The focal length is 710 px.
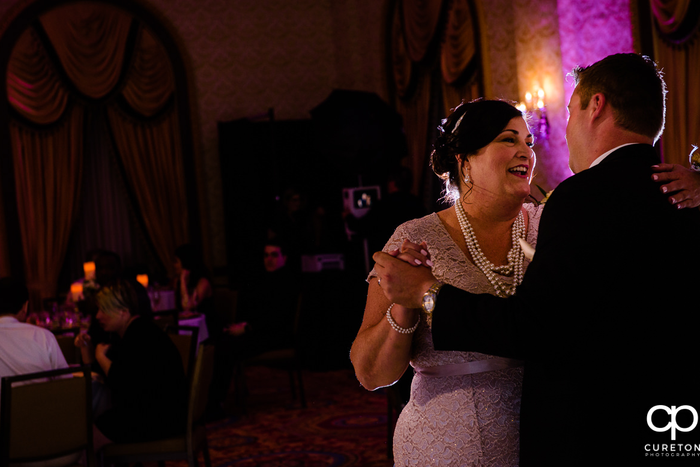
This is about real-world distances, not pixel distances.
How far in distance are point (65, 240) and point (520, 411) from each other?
26.4ft

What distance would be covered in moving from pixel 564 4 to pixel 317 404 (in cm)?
392

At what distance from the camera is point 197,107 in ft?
29.2

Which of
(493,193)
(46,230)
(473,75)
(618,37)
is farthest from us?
(46,230)

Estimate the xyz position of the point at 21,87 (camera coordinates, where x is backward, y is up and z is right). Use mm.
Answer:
(-8373, 1712, -3858)

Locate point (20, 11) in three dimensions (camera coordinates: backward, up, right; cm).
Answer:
(-817, 255, -379)

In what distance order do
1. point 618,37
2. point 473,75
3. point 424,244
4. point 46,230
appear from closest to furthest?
point 424,244, point 618,37, point 473,75, point 46,230

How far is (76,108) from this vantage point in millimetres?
8801

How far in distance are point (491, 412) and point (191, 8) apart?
27.3 feet

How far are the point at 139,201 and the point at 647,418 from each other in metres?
8.32

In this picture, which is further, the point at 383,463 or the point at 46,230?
the point at 46,230

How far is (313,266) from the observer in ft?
23.9

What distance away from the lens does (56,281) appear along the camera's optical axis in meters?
8.51

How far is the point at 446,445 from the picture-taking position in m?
1.63

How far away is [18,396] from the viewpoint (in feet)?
10.1

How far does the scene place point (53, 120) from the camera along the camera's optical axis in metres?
8.58

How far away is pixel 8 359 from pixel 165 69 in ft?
20.0

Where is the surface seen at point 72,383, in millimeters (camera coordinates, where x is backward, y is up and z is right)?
(-3185, -669, -1238)

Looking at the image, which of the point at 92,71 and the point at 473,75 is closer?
the point at 473,75

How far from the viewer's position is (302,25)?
369 inches

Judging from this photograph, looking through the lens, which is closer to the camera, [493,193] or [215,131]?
[493,193]

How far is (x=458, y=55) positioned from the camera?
6859 millimetres

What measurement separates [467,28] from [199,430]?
4574 millimetres
